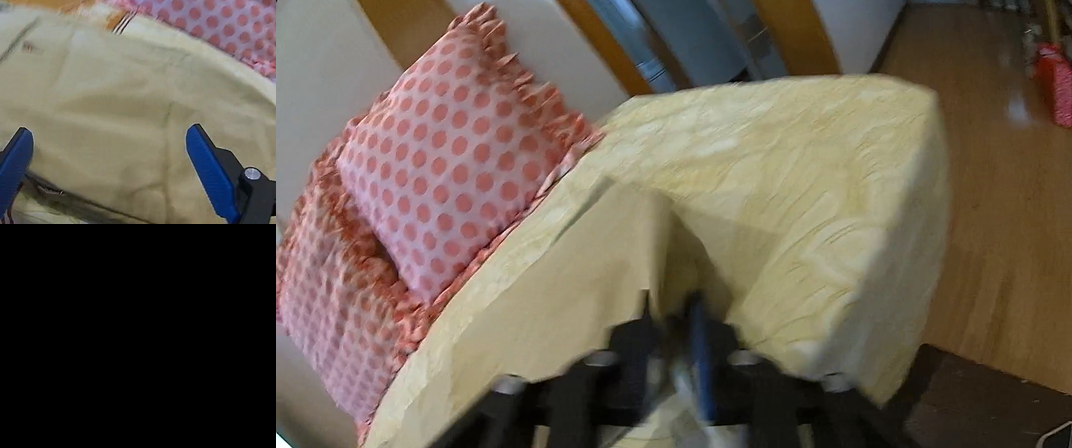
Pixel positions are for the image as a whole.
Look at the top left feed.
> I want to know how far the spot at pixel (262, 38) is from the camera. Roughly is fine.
About 481 mm from the camera.
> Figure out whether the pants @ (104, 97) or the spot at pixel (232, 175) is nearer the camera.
The nearer one is the spot at pixel (232, 175).
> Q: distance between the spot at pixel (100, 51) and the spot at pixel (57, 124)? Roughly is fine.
The distance is about 129 mm.
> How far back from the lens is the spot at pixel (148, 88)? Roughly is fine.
232 mm or so.
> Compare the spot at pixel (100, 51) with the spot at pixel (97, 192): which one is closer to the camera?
Should be the spot at pixel (97, 192).
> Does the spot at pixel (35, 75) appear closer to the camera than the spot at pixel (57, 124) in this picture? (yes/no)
no
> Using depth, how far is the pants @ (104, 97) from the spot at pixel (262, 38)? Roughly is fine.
Close to 472 mm.
